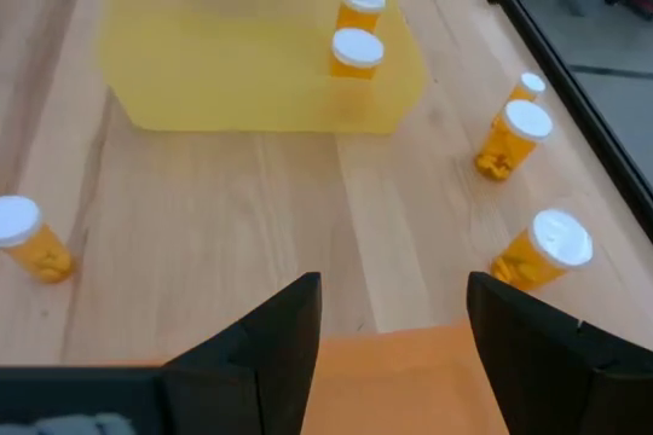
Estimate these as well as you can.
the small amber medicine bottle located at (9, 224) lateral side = Left
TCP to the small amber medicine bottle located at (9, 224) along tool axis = 8 centimetres
